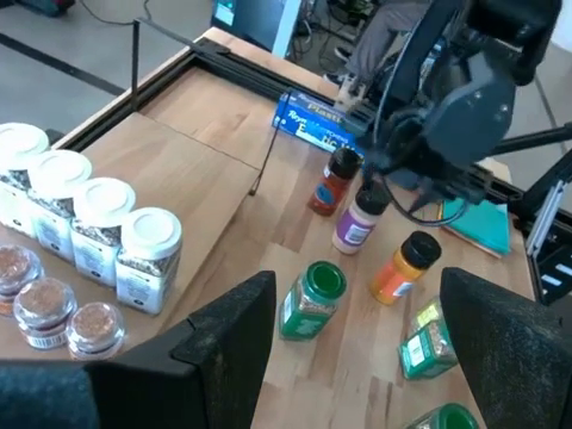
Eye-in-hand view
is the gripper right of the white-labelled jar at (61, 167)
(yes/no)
Yes
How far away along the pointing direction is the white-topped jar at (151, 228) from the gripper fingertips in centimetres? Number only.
18.9
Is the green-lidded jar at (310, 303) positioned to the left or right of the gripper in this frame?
left
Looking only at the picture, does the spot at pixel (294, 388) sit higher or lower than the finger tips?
Lower
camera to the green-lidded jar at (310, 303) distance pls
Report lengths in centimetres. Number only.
39.3
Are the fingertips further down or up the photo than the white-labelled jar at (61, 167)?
Down
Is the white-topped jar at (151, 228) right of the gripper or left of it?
left
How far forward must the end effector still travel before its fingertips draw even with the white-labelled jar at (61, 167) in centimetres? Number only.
21.1
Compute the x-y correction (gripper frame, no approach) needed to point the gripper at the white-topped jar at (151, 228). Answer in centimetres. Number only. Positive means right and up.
[-14.5, -5.8]
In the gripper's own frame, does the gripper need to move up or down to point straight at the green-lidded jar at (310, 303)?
down
